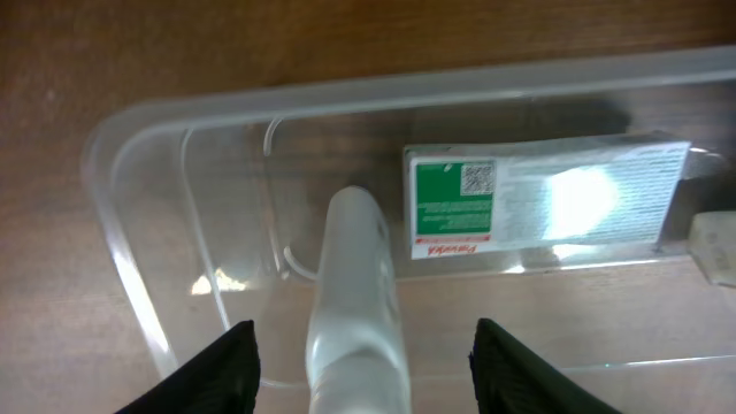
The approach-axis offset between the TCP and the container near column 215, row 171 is 0.113 m.
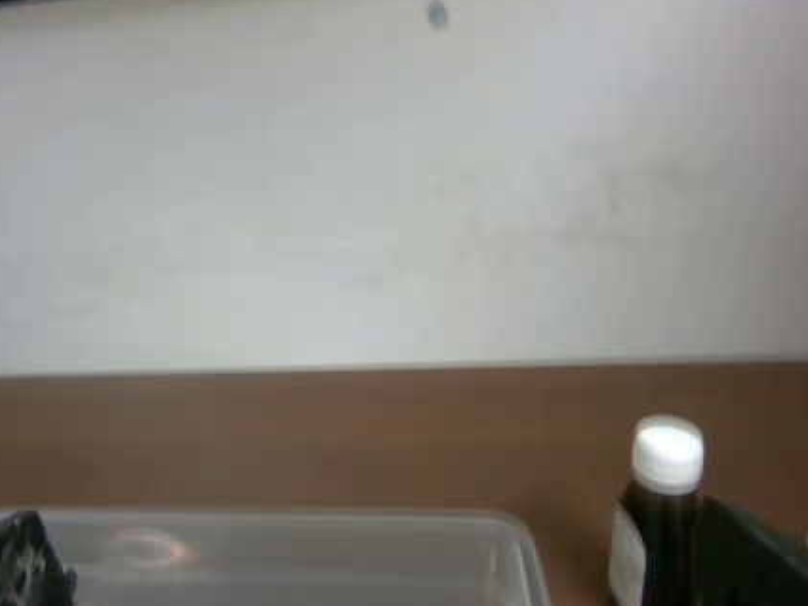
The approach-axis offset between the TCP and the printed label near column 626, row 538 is 0.172 m.
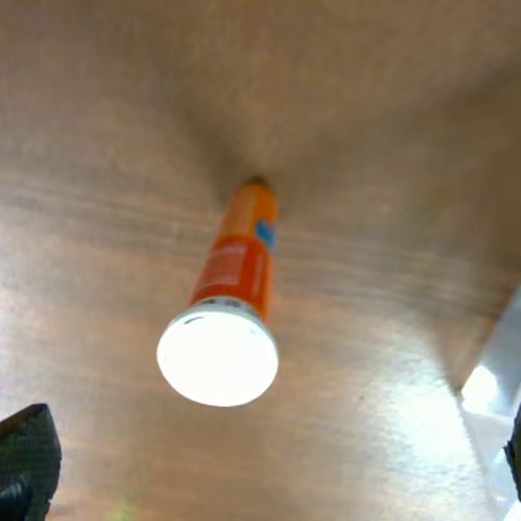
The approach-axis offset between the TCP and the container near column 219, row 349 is 0.040 m.
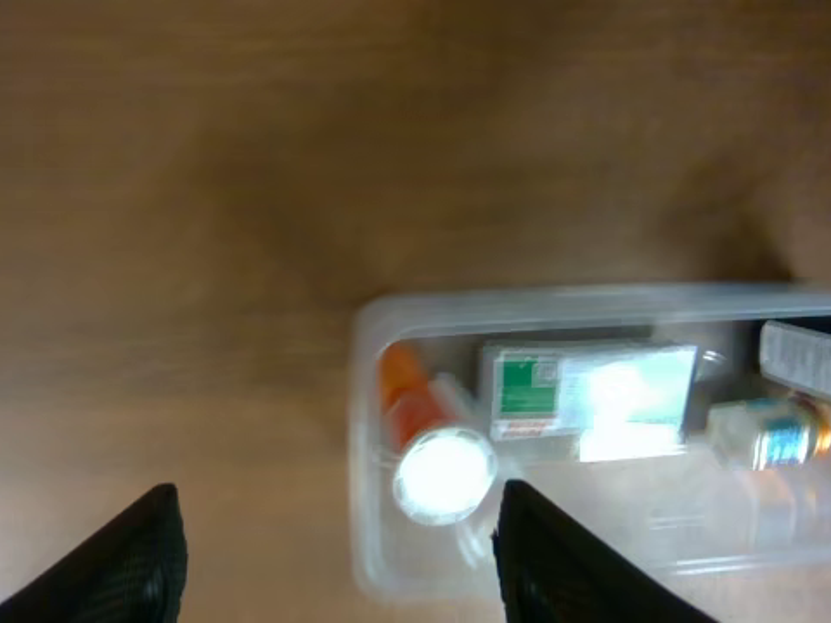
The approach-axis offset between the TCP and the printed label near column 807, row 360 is 0.201 m.
